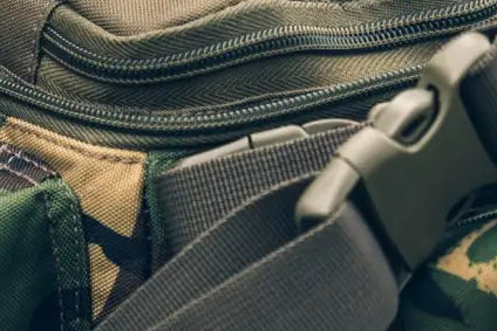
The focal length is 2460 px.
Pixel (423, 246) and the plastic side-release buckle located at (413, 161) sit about 2 cm from each other.
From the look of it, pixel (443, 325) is 56 cm from the camera.
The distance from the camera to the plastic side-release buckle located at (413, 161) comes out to 54 cm.
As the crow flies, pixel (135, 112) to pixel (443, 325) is 8 cm.
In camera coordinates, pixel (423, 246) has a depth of 55 cm.
